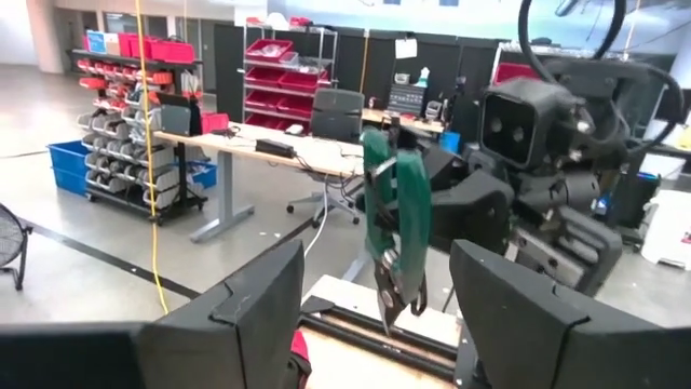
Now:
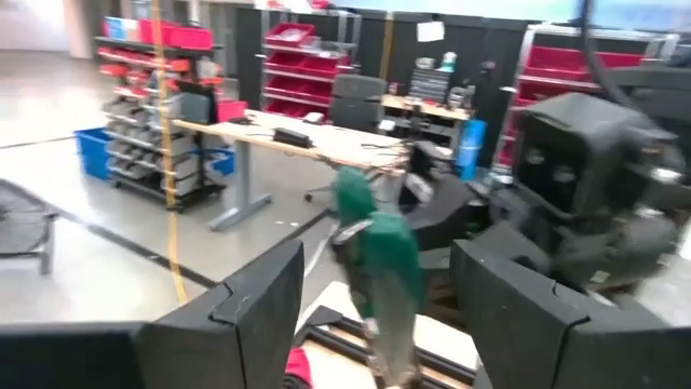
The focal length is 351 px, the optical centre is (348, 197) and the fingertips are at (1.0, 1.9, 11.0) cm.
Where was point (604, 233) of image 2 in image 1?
[549, 176]
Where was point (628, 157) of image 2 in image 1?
[560, 117]
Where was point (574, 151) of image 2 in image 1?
[523, 117]
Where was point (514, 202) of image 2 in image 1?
[484, 158]
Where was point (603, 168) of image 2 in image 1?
[544, 126]
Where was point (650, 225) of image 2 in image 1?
[579, 177]
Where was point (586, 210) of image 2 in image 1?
[535, 157]
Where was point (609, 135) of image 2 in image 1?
[547, 102]
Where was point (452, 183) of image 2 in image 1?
[437, 149]
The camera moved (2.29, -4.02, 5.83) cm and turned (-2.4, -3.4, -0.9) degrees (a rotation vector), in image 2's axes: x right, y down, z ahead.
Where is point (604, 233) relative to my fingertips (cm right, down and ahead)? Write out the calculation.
In image 1: (549, 176)
Lens distortion: small
Corrected for the turn = (549, 176) rotated by (2.4, 3.4, 0.9) degrees = (579, 164)
Shift in y = 164 − 233 = -69 px
Pixels from centre = 164 − 197 = -33 px
Depth = (focal length × move down − pixels from centre × move ahead) / shift = (351 × (-4.02) − (-33) × 5.83) / (-69) = (-1411.02 − (-192.39)) / (-69) = -1218.63 / (-69) = 17.7 cm
Right of the camera ≈ 13.1 cm
Down from the camera ≈ 1.9 cm
Offset = (right, down, depth) − fingertips = (13.1, 1.9, 17.7) − (1.0, 1.9, 11.0) = (12.1, 0.0, 6.7) cm
Between the fingers? no
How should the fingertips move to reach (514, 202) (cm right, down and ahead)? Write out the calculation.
In image 1: (484, 158)
Lens distortion: small
Corrected for the turn = (484, 158) rotated by (2.4, 3.4, 0.9) degrees = (510, 144)
Shift in y = 144 − 202 = -58 px
Pixels from centre = 144 − 197 = -53 px
Depth = (focal length × move down − pixels from centre × move ahead) / shift = (351 × (-4.02) − (-53) × 5.83) / (-58) = (-1411.02 − (-308.99)) / (-58) = -1102.03 / (-58) = 19.0 cm
Right of the camera = (x − centre x) × depth / focal length = (514 − 348) × 19.0 / 351 = 9.0 cm
Down from the camera = (y − centre y) × depth / focal length = (202 − 197) × 19.0 / 351 = 0.3 cm
Offset = (right, down, depth) − fingertips = (9.0, 0.3, 19.0) − (1.0, 1.9, 11.0) = (8.0, -1.6, 8.0) cm
Between the fingers? no
